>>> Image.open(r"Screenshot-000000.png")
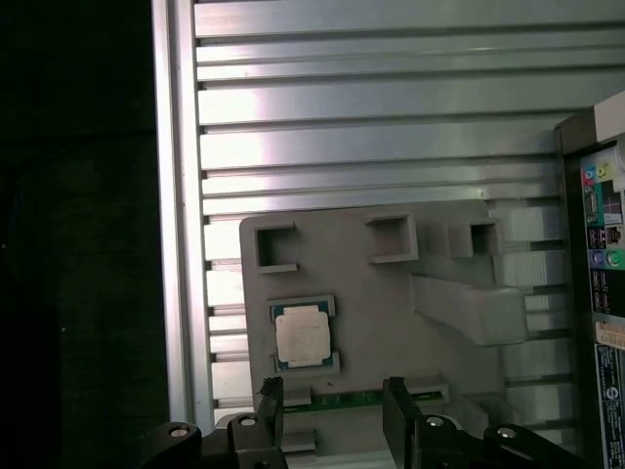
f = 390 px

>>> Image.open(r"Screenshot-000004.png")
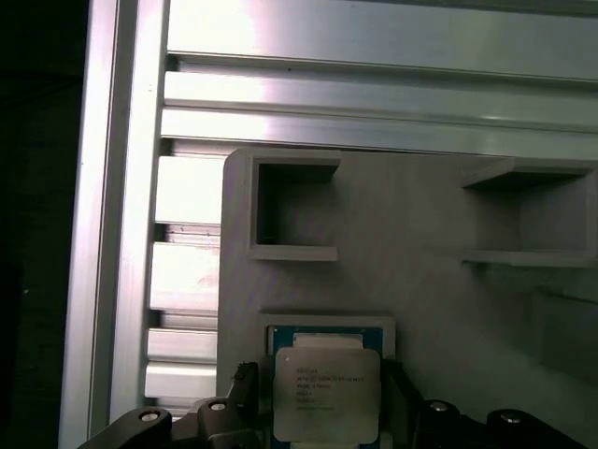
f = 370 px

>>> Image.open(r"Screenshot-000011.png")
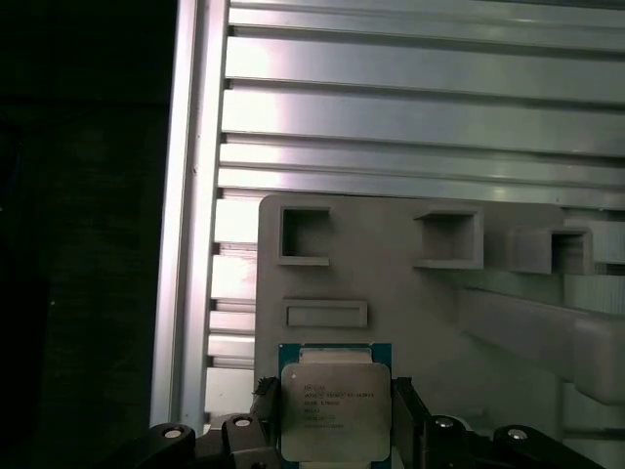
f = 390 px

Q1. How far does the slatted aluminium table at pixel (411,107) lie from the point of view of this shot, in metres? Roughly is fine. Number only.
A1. 0.28

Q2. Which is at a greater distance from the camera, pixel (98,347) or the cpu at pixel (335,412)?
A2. pixel (98,347)

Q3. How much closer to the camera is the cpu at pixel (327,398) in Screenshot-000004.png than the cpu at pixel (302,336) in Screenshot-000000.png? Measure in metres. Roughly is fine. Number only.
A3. 0.17

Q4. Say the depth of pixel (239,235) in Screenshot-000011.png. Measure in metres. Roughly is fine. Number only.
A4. 0.28

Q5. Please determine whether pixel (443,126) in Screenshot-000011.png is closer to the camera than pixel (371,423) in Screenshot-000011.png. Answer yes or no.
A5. No

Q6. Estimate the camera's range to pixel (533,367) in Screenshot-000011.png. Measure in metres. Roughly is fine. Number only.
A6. 0.27

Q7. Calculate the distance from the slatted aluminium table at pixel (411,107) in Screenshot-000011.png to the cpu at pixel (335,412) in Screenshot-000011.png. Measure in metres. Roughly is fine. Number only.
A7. 0.22

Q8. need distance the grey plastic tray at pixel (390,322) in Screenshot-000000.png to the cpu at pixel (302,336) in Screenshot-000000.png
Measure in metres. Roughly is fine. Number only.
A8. 0.08

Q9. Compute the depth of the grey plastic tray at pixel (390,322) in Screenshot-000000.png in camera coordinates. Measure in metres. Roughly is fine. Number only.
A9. 0.33

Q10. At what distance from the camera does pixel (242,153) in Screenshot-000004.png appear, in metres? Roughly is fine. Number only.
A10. 0.17

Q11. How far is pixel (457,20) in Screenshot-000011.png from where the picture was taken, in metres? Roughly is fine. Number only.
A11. 0.28

